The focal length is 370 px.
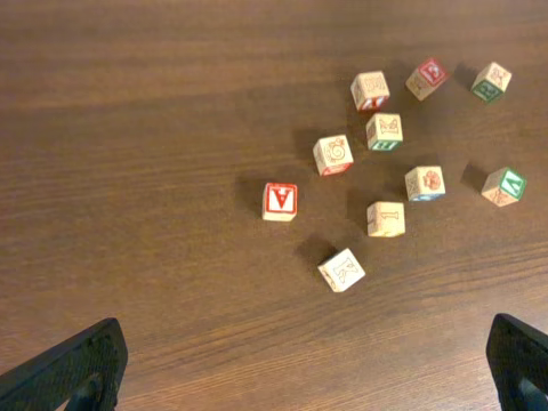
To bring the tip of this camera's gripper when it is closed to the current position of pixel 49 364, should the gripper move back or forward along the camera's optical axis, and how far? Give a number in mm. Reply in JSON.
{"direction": "back", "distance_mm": 22}

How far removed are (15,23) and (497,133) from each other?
22.01 inches

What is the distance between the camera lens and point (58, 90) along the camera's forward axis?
39.2 cm

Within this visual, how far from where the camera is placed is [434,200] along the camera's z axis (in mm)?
412

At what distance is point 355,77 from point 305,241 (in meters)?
0.212

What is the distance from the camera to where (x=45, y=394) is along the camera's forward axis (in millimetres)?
72

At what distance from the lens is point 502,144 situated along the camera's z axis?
444mm

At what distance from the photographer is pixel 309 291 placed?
0.369 meters

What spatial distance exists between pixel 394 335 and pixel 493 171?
0.779 ft

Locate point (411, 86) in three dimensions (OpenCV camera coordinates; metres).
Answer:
(0.169, -0.147, 0.441)

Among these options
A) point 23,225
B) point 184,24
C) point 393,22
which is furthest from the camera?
point 393,22

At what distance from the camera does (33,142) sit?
0.376 m

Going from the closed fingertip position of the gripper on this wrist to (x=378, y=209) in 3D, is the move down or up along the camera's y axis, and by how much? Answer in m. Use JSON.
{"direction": "up", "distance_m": 0.030}

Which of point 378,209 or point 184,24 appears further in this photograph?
point 184,24

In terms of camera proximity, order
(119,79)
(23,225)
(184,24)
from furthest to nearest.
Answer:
(184,24), (119,79), (23,225)

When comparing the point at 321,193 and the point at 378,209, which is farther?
the point at 321,193

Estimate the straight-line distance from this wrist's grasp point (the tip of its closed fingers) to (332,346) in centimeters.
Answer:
28.7

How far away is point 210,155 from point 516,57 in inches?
17.36

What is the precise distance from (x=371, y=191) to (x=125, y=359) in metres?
0.344

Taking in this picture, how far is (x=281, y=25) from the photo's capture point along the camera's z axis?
0.446 metres

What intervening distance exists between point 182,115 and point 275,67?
12.1 cm

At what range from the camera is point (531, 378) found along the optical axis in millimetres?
73

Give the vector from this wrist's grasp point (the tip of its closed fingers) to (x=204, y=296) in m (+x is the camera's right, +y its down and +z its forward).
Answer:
(-0.072, 0.052, 0.262)

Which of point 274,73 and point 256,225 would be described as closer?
point 256,225

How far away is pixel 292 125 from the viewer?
0.414 metres

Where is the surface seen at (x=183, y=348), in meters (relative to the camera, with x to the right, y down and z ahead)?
(-0.081, 0.130, 0.343)

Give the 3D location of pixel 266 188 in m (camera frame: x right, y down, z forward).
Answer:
(-0.006, -0.016, 0.360)
